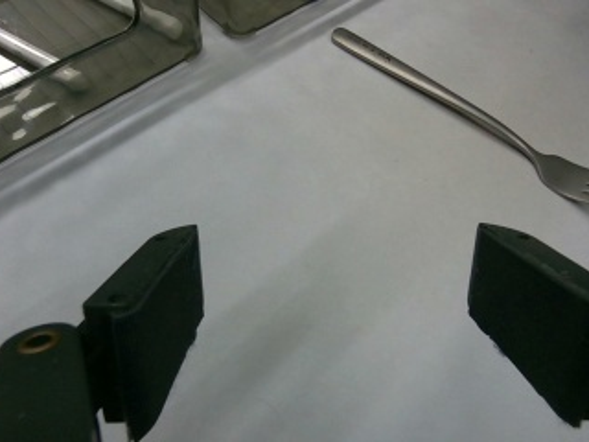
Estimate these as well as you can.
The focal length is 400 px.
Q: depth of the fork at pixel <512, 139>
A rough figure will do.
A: The range from the camera to the fork at pixel <512, 139> is 20 cm.
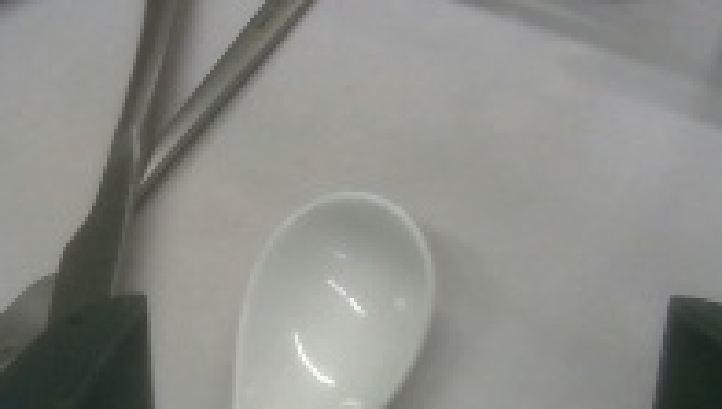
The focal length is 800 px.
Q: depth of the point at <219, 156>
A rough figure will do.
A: The range from the camera to the point at <219, 156> is 23 cm.
